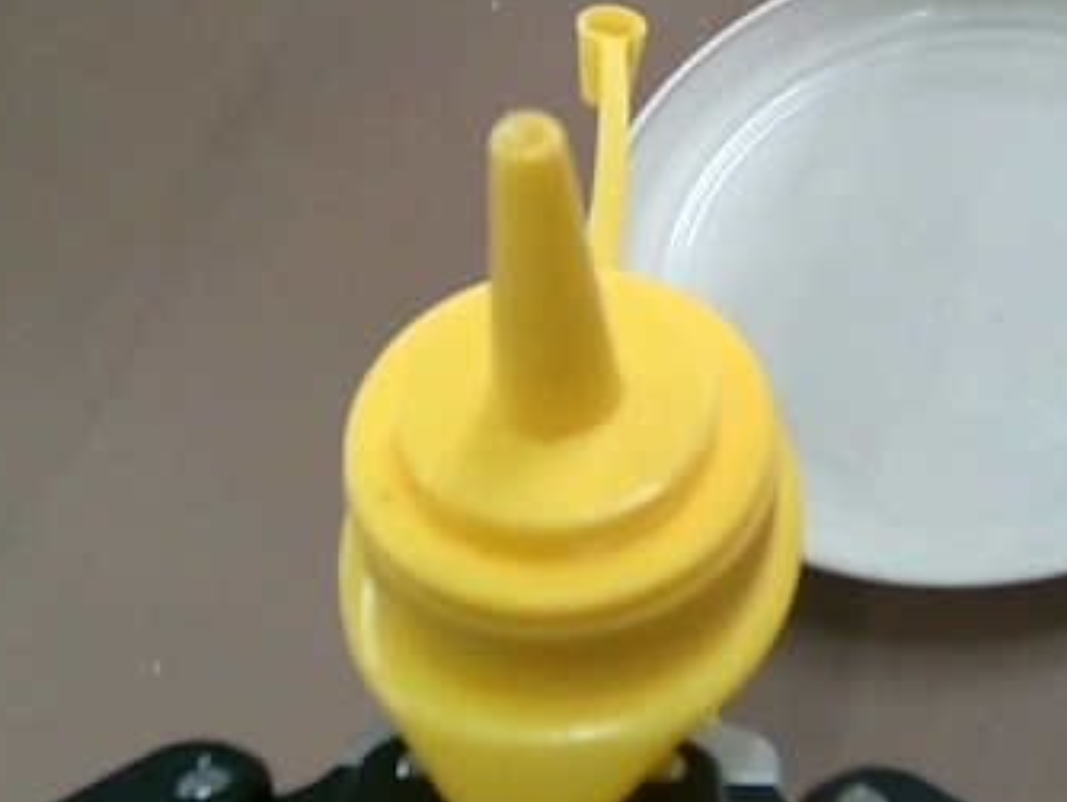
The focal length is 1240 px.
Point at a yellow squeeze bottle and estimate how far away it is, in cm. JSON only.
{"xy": [567, 557], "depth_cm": 9.8}
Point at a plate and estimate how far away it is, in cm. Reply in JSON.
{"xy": [1030, 212], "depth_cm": 33.4}
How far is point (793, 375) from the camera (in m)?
0.33
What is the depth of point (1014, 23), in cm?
36.4
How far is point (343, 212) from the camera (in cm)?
41.9
